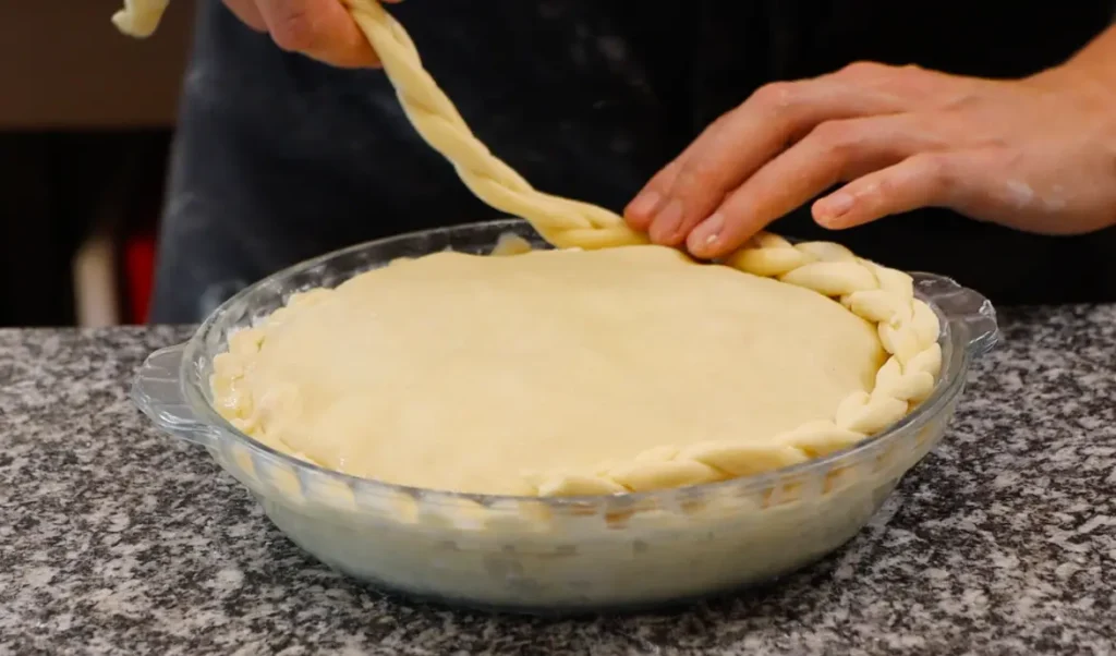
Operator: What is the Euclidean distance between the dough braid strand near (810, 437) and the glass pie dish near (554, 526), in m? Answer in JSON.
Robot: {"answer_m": 0.083}
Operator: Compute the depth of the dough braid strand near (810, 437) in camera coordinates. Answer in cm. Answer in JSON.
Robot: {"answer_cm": 53.0}
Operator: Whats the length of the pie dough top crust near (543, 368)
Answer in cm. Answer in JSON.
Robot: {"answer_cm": 22.0}
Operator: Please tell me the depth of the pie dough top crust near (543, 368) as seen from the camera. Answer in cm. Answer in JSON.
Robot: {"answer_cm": 57.7}
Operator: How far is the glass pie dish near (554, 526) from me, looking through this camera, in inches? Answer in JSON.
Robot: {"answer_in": 19.9}
